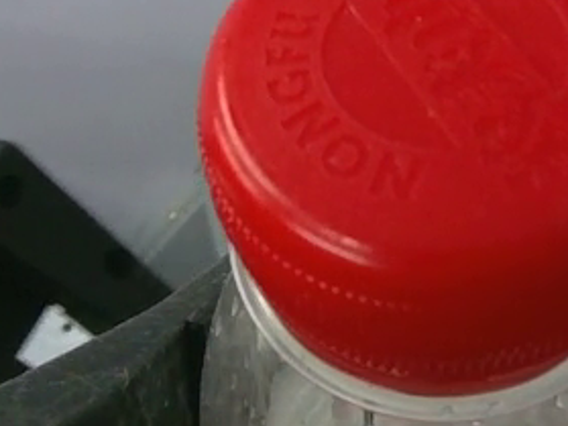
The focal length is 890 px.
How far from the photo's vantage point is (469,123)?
0.222 feet

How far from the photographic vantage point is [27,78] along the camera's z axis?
30.26 inches

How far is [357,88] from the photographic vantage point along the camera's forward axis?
0.07 meters

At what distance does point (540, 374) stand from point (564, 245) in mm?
20

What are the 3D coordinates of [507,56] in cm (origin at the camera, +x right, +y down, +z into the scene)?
(1.8, -1.3, 7.0)

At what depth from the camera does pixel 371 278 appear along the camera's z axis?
2.56 inches

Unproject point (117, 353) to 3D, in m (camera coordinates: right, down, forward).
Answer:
(-0.017, 0.015, 0.101)

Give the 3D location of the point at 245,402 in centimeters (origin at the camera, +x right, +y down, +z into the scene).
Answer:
(-0.4, 2.1, 10.2)

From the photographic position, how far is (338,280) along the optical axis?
0.219ft

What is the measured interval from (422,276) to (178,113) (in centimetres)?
77.4

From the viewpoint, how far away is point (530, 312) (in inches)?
2.59

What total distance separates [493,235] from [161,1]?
708 millimetres

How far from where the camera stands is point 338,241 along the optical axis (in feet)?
0.21

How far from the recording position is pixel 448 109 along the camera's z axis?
0.225 feet

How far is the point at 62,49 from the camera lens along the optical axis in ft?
2.48
